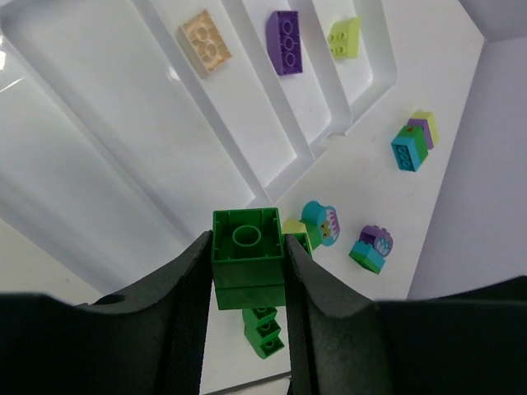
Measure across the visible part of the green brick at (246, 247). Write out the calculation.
True size ≈ 3.6 cm
Opposite edges: (244, 210), (249, 286)
Size in pixels = sqrt((249 - 244)^2 + (286 - 210)^2) = 76 px
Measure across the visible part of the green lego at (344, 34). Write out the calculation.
True size ≈ 4.7 cm
Opposite edges: (344, 20), (344, 58)
Size in pixels = 58 - 20 = 38 px
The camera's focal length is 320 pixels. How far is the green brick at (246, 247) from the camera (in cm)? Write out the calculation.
Depth = focal length * true size / size in pixels = 320 * 3.6 / 76 = 15.2 cm
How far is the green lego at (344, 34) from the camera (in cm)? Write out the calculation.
Depth = focal length * true size / size in pixels = 320 * 4.7 / 38 = 39.6 cm
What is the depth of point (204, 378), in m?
0.417
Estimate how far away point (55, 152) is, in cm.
26.2
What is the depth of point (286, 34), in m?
0.344
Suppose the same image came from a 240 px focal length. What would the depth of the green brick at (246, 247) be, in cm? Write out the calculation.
Depth = focal length * true size / size in pixels = 240 * 3.6 / 76 = 11.4 cm
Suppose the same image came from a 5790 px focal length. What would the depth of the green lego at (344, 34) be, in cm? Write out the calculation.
Depth = focal length * true size / size in pixels = 5790 * 4.7 / 38 = 716.1 cm
